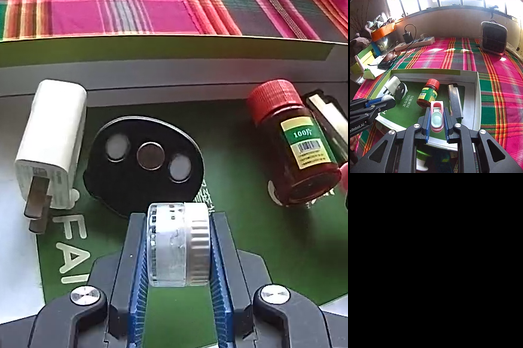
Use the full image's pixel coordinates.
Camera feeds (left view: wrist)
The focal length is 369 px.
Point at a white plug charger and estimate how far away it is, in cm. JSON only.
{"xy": [51, 141], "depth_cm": 12.3}
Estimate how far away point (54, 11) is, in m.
0.223
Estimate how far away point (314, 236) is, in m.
0.162
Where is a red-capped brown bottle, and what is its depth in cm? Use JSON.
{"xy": [298, 150], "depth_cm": 15.4}
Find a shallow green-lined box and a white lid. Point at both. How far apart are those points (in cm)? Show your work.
Shallow green-lined box: pixel (158, 58), depth ~ 18.1 cm
White lid: pixel (200, 246), depth ~ 10.3 cm
Gap across the image ~ 7.1 cm
Depth gap = 18.1 - 10.3 = 7.8 cm
Total distance = sqrt(gap across the image**2 + depth gap**2) = sqrt(7.1**2 + 7.8**2) = 10.5 cm
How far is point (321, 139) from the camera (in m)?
0.159
